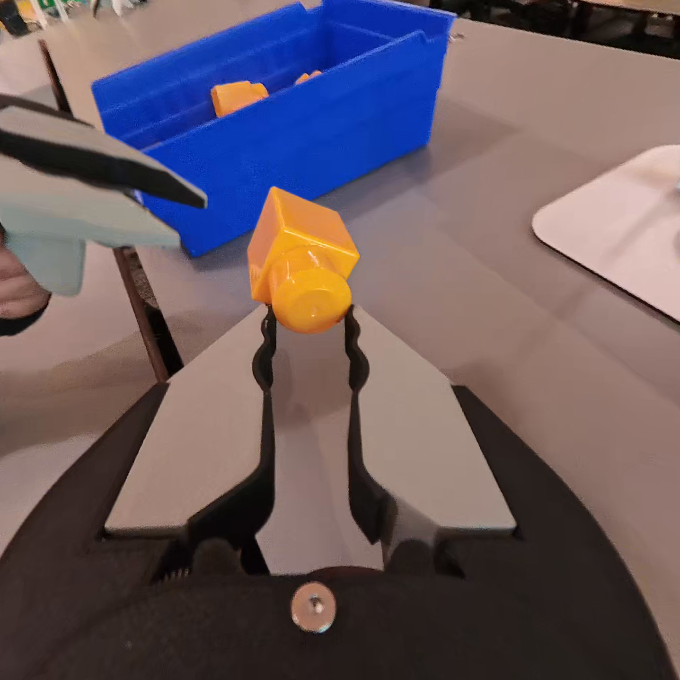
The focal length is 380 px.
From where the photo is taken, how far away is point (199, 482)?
0.222 ft

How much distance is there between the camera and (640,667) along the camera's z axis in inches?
1.97

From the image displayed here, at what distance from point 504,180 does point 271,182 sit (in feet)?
0.665

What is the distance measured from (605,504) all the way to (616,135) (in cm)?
33.7

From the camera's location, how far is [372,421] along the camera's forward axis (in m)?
0.084

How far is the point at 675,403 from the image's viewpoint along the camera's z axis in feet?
0.690

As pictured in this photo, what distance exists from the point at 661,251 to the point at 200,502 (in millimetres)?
323

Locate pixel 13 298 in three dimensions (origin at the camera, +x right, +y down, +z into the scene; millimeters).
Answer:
(-181, -23, 197)

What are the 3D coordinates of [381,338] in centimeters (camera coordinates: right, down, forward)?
(1.2, 0.0, 11.4)

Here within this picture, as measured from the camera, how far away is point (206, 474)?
0.069m

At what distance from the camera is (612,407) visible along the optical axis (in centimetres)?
21.3

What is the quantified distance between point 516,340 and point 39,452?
12.45 inches

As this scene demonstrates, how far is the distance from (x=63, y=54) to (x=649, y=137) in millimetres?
1224

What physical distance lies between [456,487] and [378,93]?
1.123 feet

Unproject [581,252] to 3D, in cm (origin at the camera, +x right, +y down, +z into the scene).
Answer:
(16.5, -5.9, 27.8)

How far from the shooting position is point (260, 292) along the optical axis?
0.454 feet

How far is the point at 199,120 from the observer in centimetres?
42.9

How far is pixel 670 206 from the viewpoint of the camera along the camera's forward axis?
0.966 ft
